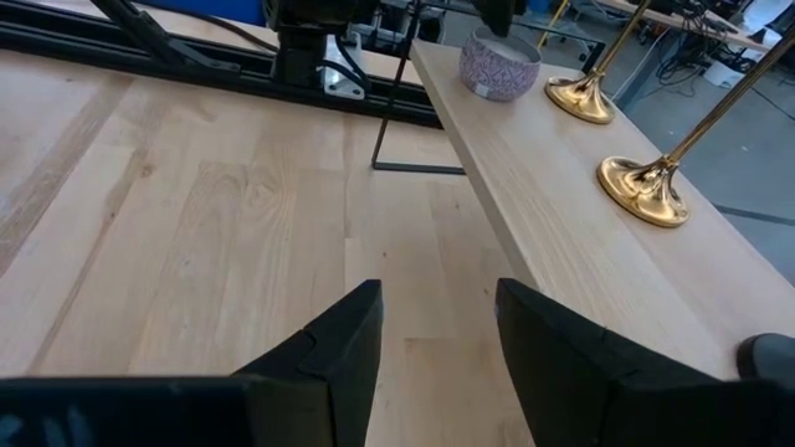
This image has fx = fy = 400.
From this photo, how wide is the small patterned bowl-shaped candle? A rough figure will do. Don't use digits.
six centimetres

Tell me the distance between the camera and the small patterned bowl-shaped candle. A rough figure will do. Don't use digits.
twenty-nine centimetres

